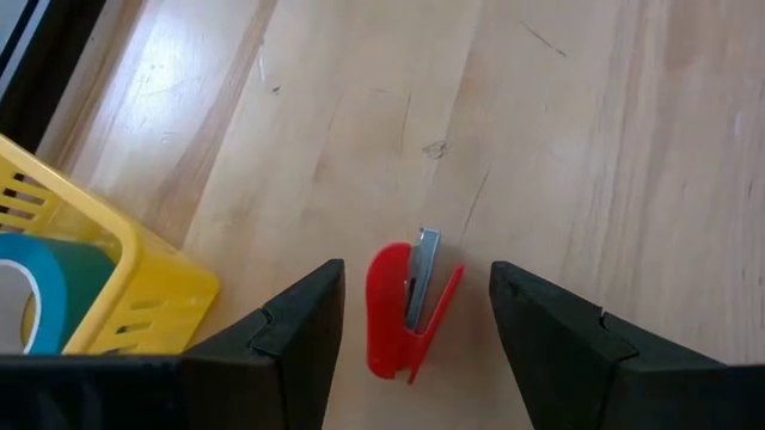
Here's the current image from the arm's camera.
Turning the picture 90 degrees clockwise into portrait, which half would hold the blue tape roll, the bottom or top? top
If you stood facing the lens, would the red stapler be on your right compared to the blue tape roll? no
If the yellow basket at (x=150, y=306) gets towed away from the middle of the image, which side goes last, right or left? right
